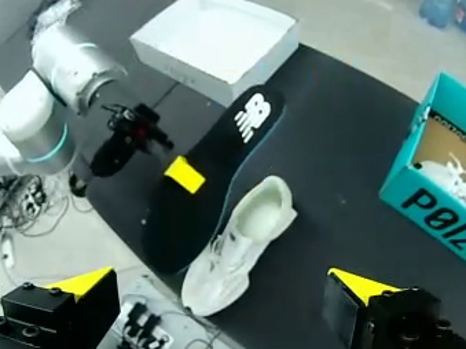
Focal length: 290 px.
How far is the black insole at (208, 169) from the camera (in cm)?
35.1
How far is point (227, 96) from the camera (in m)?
0.660
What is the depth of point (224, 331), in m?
0.502
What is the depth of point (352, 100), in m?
0.662
